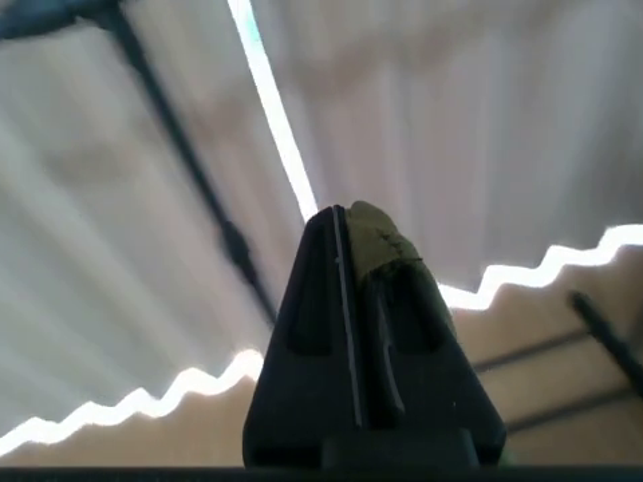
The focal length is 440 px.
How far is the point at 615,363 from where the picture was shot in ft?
3.569

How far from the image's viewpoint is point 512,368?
1137 millimetres

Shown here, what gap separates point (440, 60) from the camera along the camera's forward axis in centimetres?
74.2

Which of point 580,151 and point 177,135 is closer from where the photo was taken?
point 177,135

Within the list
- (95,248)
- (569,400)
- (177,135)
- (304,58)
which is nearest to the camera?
(177,135)

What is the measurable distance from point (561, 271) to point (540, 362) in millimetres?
300

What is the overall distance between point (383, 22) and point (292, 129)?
22.1 cm

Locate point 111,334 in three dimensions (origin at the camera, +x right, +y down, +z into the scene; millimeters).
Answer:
(-510, 226, 1043)

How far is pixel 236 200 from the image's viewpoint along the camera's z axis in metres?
0.868

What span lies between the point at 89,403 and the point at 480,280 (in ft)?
3.862

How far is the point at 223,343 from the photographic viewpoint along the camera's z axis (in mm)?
1173

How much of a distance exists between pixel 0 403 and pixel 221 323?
0.663 meters

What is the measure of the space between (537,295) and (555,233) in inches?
7.70

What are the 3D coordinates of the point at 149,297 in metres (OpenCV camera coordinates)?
(-0.389, 0.127, 0.973)

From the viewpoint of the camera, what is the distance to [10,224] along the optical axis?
775 mm

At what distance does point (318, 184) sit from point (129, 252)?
407 millimetres

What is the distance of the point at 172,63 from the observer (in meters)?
0.660

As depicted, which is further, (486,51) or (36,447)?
(36,447)

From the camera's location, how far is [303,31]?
25.90 inches

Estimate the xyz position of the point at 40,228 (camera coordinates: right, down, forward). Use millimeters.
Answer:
(-522, -24, 794)

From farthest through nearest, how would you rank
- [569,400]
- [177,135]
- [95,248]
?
[569,400], [95,248], [177,135]

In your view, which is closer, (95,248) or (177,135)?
(177,135)

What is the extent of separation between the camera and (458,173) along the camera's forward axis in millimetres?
926
